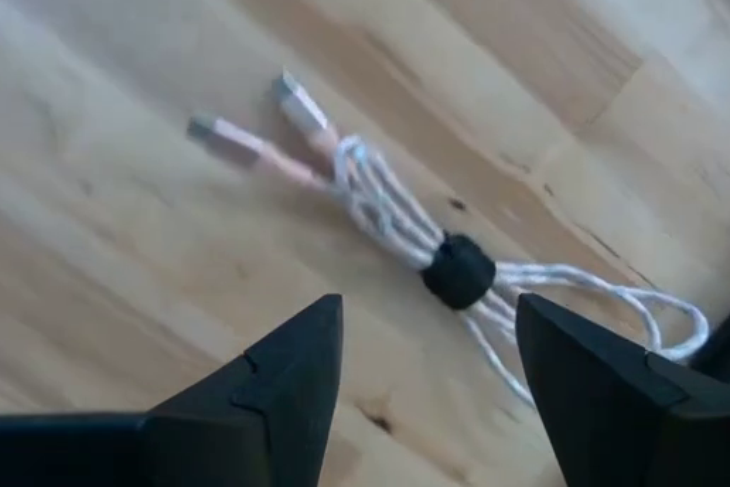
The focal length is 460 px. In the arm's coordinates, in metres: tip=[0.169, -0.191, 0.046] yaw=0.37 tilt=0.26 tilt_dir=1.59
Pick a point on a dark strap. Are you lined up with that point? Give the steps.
Dark strap: at (459, 276)
Spot straight below the gripper: (413, 270)
Offset right in the picture ≈ 0.015 m
Offset up in the picture ≈ -0.002 m
Picture right, in the arm's axes = (cos(yaw), sin(yaw)) = (cos(0.37), sin(0.37)) = (0.932, 0.362)
Picture up, in the arm's axes = (-sin(yaw), cos(yaw)) = (-0.362, 0.932)
Move = offset right × picture right + offset up × picture up = 0.015 × (0.932, 0.362) + (-0.002) × (-0.362, 0.932) = (0.015, 0.004) m
Target = tip + move = (0.169, -0.191) + (0.015, 0.004) = (0.184, -0.187) m
Distance to move = √(0.015² + 0.004²) = 0.016 m
Lined up (within 0.02 m)? 0.016 < 0.02, so yes
